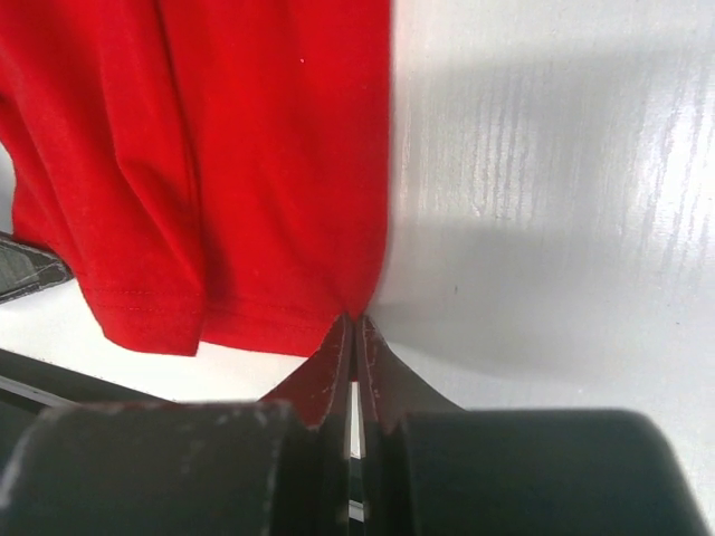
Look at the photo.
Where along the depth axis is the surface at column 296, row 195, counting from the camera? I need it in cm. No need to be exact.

About 15 cm.

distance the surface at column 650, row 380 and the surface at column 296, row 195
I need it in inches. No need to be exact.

Estimated: 5 in.

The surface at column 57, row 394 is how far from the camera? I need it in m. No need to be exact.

Somewhere near 0.25 m.

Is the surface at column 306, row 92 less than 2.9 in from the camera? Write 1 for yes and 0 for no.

0

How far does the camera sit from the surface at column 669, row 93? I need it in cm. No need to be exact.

Somewhere near 11 cm.

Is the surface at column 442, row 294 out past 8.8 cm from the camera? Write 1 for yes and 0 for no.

1

